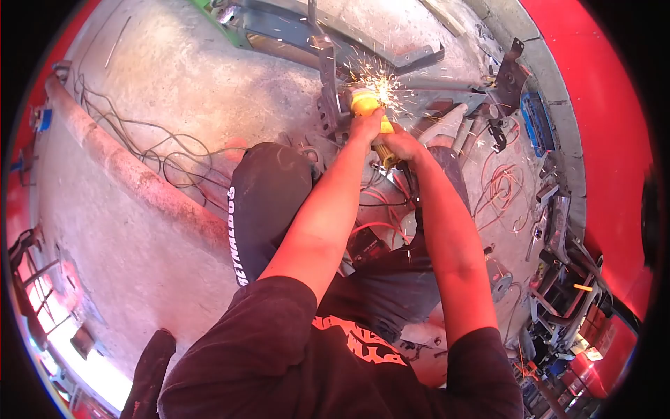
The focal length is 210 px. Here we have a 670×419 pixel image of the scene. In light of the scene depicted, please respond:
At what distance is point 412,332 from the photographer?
74.6 centimetres

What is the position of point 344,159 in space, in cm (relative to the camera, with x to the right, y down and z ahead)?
(2.1, -10.4, 36.7)

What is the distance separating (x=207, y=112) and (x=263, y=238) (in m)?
0.626

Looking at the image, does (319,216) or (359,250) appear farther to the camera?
(359,250)

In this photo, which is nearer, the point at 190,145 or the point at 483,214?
the point at 190,145

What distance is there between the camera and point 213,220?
20.72 inches

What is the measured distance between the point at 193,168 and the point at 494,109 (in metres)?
1.178

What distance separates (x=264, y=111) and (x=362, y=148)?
0.447m

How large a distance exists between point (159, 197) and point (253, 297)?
49.4 centimetres

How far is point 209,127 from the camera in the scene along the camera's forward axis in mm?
623

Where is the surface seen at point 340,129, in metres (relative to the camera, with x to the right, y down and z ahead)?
(0.023, -0.243, 0.553)

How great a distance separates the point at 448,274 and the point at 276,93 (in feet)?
2.366

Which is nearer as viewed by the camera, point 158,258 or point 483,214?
point 158,258

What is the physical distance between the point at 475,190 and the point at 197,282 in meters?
1.390

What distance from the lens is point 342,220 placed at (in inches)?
12.30

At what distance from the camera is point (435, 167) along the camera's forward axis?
1.124 feet

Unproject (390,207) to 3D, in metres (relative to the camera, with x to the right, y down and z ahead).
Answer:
(0.228, -0.044, 0.814)

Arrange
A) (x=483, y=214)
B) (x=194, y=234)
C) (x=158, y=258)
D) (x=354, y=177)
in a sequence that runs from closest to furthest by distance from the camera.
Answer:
(x=354, y=177)
(x=194, y=234)
(x=158, y=258)
(x=483, y=214)

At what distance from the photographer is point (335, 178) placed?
33.6cm

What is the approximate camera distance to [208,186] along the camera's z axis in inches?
26.92

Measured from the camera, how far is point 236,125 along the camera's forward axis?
0.638m

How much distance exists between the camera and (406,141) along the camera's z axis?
0.385 metres

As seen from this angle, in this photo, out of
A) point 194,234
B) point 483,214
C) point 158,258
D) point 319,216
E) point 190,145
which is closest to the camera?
point 319,216
